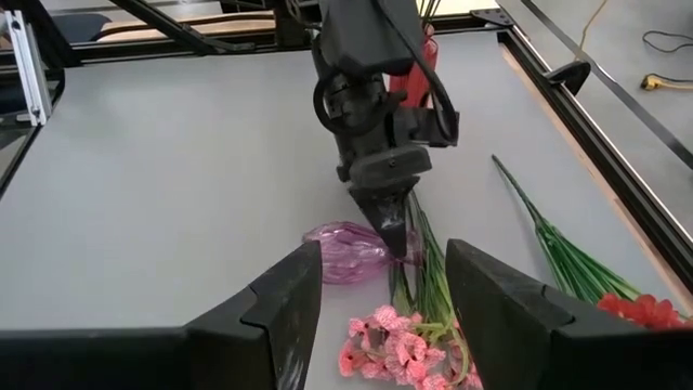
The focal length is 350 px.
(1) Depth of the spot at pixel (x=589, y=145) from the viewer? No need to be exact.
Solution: approx. 453 mm
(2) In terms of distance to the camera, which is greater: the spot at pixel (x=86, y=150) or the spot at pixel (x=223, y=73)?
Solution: the spot at pixel (x=223, y=73)
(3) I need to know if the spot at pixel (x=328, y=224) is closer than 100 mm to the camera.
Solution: nope
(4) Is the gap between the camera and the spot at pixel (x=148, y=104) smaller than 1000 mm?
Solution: yep
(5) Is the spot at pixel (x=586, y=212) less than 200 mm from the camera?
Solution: nope
